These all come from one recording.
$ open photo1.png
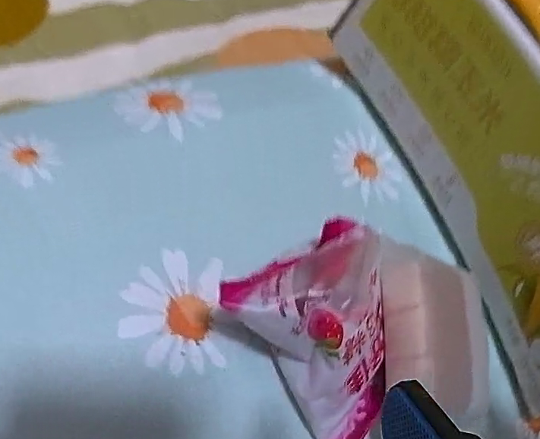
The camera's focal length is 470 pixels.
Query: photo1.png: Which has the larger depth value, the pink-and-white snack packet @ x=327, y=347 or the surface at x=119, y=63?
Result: the surface at x=119, y=63
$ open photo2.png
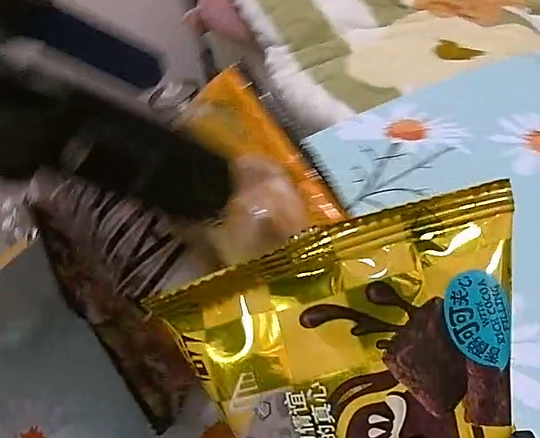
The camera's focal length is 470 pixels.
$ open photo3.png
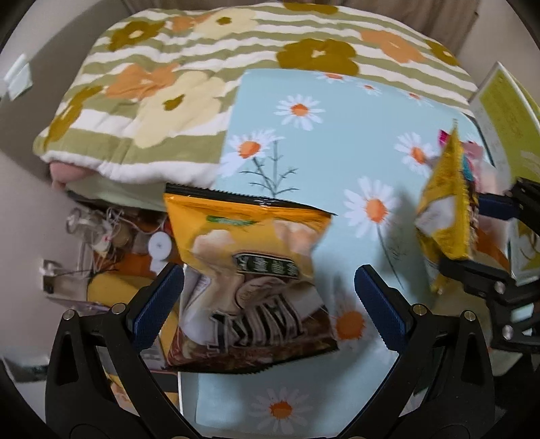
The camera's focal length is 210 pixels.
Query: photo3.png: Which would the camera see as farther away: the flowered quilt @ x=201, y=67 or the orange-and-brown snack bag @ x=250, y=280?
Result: the flowered quilt
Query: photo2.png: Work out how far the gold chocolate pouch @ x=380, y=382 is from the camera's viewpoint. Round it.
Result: about 9 cm
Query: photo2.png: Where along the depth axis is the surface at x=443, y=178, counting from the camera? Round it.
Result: about 22 cm
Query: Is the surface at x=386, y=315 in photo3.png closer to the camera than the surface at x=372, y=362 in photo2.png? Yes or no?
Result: yes
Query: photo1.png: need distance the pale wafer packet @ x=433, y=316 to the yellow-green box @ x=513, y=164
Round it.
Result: about 10 cm
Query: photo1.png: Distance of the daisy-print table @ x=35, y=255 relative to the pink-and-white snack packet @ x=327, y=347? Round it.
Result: about 13 cm
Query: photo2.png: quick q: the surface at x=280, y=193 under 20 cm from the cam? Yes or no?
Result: yes
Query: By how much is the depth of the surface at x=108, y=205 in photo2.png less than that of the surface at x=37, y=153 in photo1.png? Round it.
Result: 5 cm
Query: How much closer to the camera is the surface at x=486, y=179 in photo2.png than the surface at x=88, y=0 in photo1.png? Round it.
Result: 30 cm
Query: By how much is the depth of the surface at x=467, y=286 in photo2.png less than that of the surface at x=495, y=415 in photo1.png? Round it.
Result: 17 cm
